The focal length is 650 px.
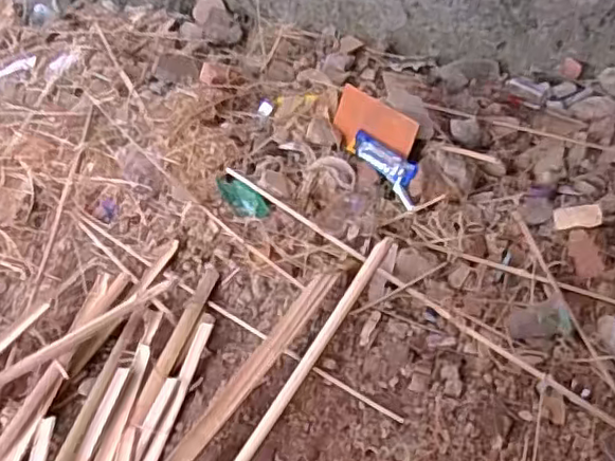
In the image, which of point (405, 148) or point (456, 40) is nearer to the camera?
point (405, 148)

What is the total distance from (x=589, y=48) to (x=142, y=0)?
113.3cm

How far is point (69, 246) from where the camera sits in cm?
120.6

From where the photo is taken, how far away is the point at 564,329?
38.77 inches

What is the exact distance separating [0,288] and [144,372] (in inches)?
13.83

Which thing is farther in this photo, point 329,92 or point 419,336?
point 329,92

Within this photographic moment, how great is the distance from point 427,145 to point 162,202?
500 mm

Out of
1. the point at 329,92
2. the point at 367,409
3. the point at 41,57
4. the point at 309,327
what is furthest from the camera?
the point at 41,57

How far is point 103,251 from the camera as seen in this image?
3.915 feet

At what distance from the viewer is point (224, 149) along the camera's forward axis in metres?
1.276

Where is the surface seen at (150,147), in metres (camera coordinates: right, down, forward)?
(-0.300, -0.158, 1.308)

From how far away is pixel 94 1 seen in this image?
72.62 inches

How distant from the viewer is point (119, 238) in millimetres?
1212

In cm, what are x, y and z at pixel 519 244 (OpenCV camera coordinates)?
(36.6, 2.4, 110.5)

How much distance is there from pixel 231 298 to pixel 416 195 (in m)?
0.366

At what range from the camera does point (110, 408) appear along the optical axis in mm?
947

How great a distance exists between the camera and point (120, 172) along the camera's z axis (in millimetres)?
1276

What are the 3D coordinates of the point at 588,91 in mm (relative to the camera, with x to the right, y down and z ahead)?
(614, -305, 1408)

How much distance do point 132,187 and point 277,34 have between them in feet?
1.875

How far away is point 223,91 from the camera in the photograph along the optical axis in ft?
4.716

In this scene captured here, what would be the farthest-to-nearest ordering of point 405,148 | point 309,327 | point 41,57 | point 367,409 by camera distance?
1. point 41,57
2. point 405,148
3. point 309,327
4. point 367,409

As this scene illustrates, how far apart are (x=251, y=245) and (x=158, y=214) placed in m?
0.195

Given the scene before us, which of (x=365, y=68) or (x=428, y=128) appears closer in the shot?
(x=428, y=128)
